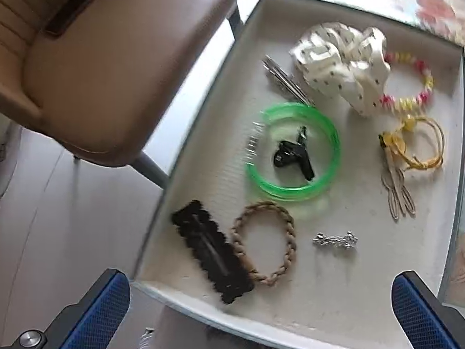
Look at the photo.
open gripper how much for the black scalloped clip at pixel (200, 232)?
2.7 centimeters
How long is the black scalloped clip at pixel (200, 232) please?
8.0 centimeters
What is the direct line distance between the white scrunchie at pixel (339, 59) and the black scalloped clip at pixel (200, 232)?
17.4 centimeters
